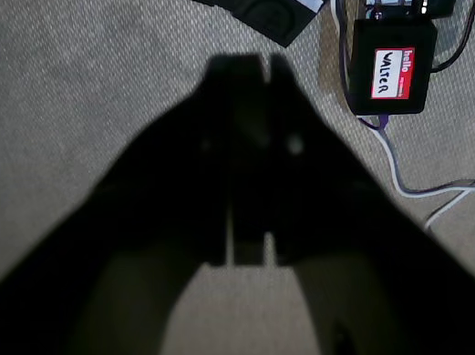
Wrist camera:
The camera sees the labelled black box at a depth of 57.0 cm.
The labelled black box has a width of 9.2 cm.
